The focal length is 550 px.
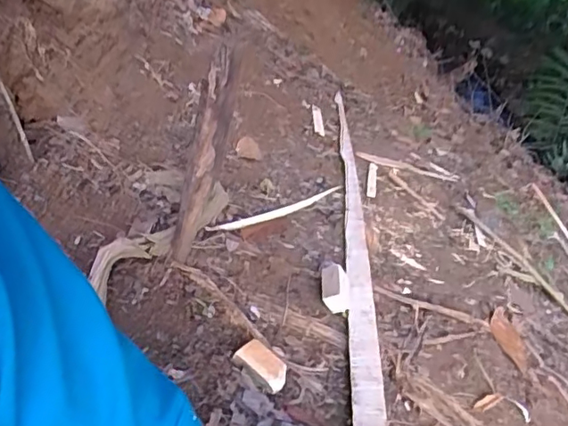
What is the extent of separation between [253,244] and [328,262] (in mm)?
157

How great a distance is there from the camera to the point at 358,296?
1040 mm

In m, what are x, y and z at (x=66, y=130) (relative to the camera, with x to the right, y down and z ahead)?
(-0.456, -0.173, 1.132)

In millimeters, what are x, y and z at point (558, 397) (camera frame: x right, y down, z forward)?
(535, 359, 1077)

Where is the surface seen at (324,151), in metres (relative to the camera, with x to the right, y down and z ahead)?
(0.123, -0.188, 1.684)

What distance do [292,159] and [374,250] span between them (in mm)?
430

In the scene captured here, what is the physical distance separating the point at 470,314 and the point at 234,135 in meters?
0.805

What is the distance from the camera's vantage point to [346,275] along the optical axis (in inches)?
42.43

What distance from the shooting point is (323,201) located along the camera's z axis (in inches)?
53.21

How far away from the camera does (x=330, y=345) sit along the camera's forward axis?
0.949 m

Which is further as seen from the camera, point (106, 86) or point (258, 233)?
point (106, 86)

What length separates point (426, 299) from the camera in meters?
1.128

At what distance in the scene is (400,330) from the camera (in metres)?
1.019

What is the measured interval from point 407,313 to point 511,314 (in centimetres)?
28.9

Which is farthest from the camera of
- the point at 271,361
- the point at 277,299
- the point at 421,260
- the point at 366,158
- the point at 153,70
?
the point at 366,158

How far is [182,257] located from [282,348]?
238 mm

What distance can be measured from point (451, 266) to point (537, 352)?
9.87 inches

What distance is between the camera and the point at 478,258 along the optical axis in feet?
4.485

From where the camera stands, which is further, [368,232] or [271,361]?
[368,232]

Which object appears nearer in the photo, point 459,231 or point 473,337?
point 473,337

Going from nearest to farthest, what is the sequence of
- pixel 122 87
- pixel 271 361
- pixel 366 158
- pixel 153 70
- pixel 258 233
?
1. pixel 271 361
2. pixel 258 233
3. pixel 122 87
4. pixel 153 70
5. pixel 366 158

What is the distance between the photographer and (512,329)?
1155 millimetres

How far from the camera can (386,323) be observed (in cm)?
102.3
